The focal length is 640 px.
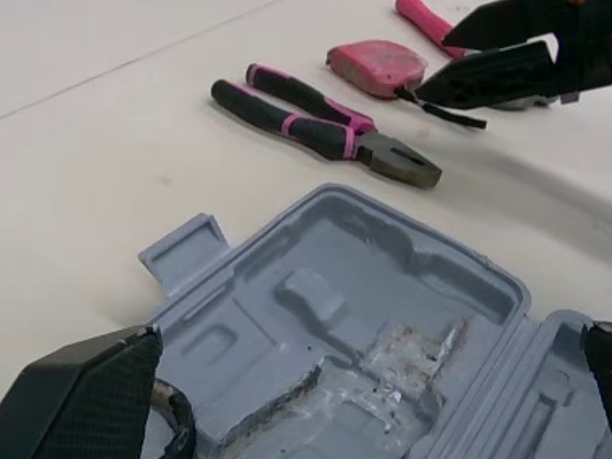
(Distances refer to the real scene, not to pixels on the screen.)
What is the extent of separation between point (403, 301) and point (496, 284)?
0.046m

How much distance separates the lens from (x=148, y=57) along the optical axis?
45.5 cm

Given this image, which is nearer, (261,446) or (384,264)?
(261,446)

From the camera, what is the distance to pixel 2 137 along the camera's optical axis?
0.357m

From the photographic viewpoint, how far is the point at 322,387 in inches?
9.61

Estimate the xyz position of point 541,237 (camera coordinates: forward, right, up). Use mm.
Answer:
(360, 135, -5)

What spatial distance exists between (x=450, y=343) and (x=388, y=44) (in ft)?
0.968

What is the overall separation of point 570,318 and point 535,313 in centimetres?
3.3

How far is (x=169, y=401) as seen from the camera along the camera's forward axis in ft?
0.724

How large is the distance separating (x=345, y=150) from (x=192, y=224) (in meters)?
0.145

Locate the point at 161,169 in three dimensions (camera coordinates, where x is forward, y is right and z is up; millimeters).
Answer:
(356, -80, 32)

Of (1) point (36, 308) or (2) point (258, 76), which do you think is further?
(2) point (258, 76)

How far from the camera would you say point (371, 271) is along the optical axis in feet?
0.982

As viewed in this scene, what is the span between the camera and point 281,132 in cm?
39.6

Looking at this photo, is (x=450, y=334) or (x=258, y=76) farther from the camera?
(x=258, y=76)

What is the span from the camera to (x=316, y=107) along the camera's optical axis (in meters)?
0.417

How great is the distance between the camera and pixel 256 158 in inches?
14.90

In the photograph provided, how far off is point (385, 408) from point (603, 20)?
225 mm

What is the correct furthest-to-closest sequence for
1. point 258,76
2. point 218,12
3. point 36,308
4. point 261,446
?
point 218,12 > point 258,76 > point 36,308 > point 261,446

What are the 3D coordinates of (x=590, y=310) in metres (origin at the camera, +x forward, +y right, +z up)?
(0.318, 0.146, -0.041)

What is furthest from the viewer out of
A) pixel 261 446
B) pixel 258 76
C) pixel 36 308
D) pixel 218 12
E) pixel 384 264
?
pixel 218 12

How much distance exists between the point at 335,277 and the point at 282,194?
81mm

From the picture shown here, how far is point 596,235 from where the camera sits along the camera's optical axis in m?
0.370
